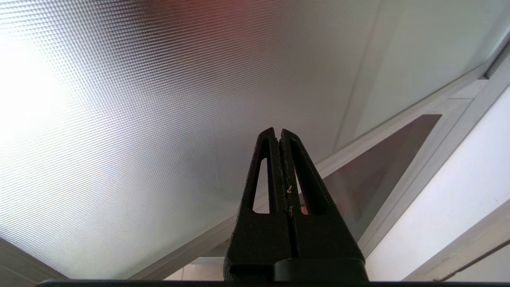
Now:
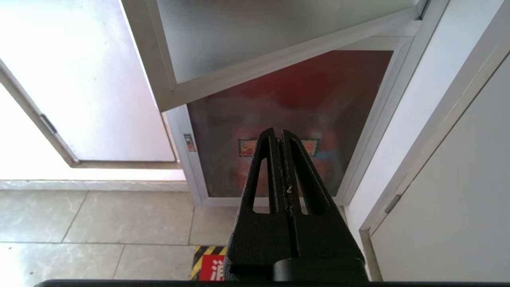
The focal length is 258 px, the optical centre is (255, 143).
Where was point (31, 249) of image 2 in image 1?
out of view
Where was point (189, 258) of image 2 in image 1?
out of view
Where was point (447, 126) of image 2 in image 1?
out of view
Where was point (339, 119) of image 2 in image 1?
[359, 185]
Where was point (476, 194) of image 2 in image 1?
out of view
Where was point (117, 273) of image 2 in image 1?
out of view
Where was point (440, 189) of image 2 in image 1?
out of view
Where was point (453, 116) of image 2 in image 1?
out of view
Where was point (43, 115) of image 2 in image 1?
out of view
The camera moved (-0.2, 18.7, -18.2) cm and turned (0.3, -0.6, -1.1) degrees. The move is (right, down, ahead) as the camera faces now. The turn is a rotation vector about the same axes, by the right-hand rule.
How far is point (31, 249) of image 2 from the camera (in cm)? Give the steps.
In image 1: out of view, so can't triangulate
Depth by eye ≈ 120.3 cm
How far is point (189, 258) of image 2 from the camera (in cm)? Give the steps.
In image 1: out of view, so can't triangulate
Depth by eye ≈ 117.4 cm
